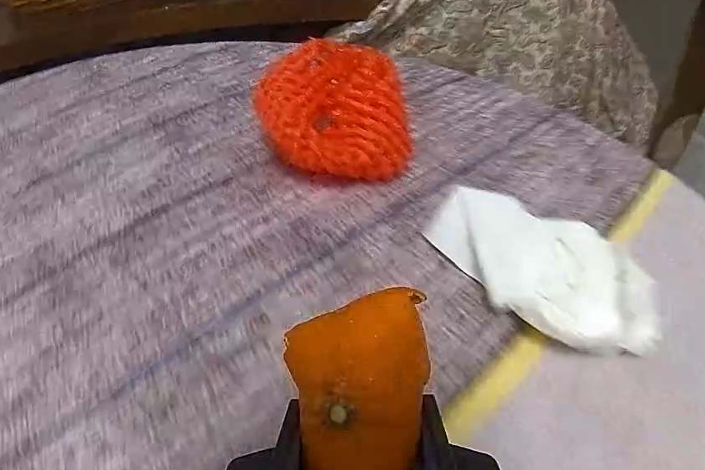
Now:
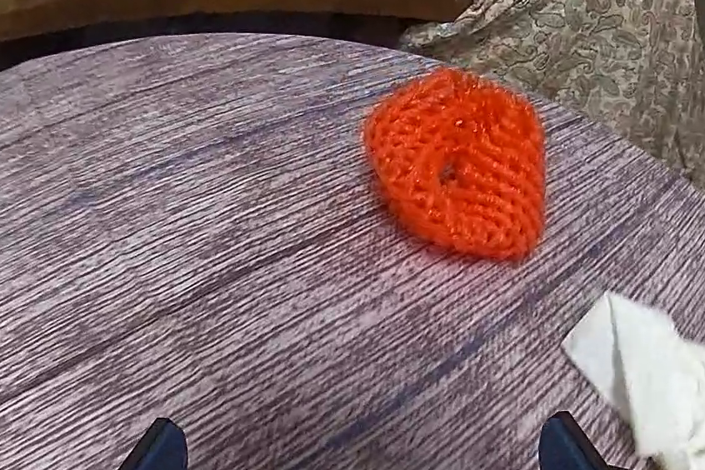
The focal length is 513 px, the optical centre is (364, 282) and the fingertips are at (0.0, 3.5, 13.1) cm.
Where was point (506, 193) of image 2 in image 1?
[369, 125]
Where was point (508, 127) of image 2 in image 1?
[367, 74]
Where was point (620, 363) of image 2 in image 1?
[473, 240]
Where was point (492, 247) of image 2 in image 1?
[357, 166]
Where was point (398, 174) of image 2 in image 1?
[280, 124]
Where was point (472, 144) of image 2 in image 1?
[339, 93]
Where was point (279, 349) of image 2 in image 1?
[189, 258]
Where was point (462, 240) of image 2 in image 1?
[331, 163]
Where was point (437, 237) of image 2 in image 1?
[313, 165]
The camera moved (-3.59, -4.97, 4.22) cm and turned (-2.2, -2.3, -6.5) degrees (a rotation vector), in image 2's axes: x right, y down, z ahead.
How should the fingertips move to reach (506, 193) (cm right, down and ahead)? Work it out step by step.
In image 1: (369, 125)
Lens distortion: small
Corrected for the turn = (369, 125) rotated by (2.2, 2.3, 6.5) degrees = (409, 106)
Parallax in x = 409 - 506 = -97 px
Pixels from centre = 409 - 364 = 45 px
Depth = (focal length * move right - pixels from centre * move ahead) / parallax = (513 * (-3.59) - 45 * 4.22) / (-97) = (-1841.67 - 189.9) / (-97) = -2031.57 / (-97) = 20.9 cm
Right of the camera ≈ 6.0 cm
Down from the camera ≈ -3.8 cm
From the fingertips = (right, down, depth) - fingertips = (6.0, -3.8, 20.9) - (0.0, 3.5, 13.1) = (6.0, -7.3, 7.8) cm
Between the fingers? no
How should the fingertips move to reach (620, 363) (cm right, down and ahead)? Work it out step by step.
In image 1: (473, 240)
Lens distortion: too large to triangulate
Depth ≈ 17.0 cm
Right of the camera ≈ 9.4 cm
Down from the camera ≈ 3.0 cm
From the fingertips = (right, down, depth) - fingertips = (9.4, 3.0, 17.0) - (0.0, 3.5, 13.1) = (9.4, -0.5, 3.9) cm
Between the fingers? no
